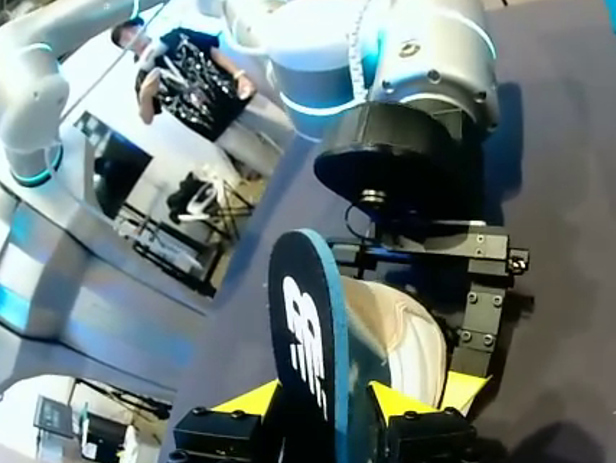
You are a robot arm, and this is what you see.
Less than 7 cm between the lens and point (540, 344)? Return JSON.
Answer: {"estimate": false}
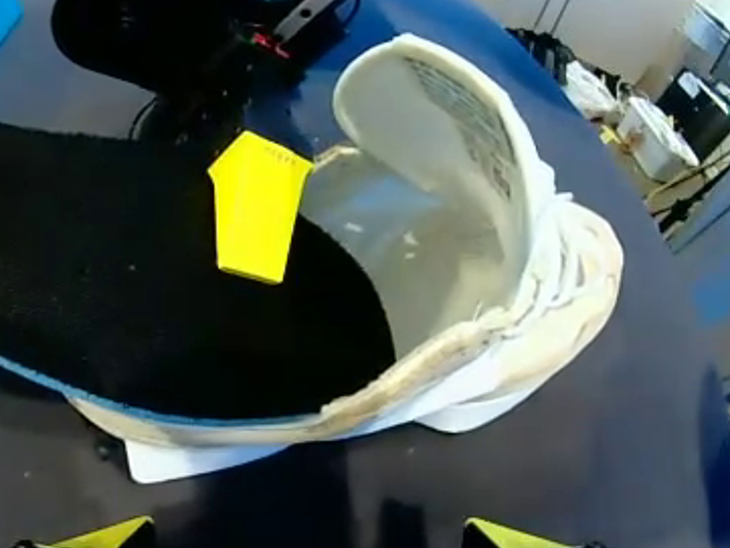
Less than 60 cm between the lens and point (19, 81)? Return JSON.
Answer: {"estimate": true}
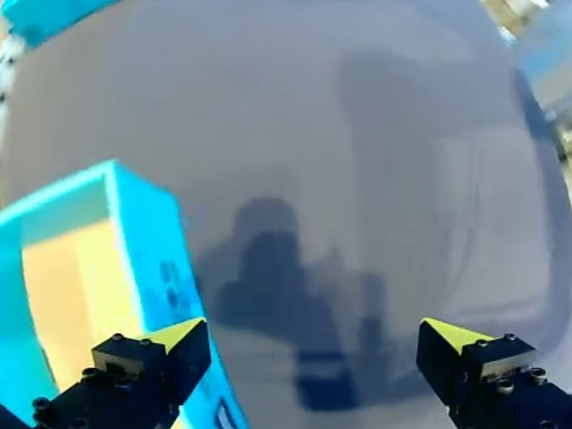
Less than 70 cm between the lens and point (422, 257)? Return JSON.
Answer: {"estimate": true}
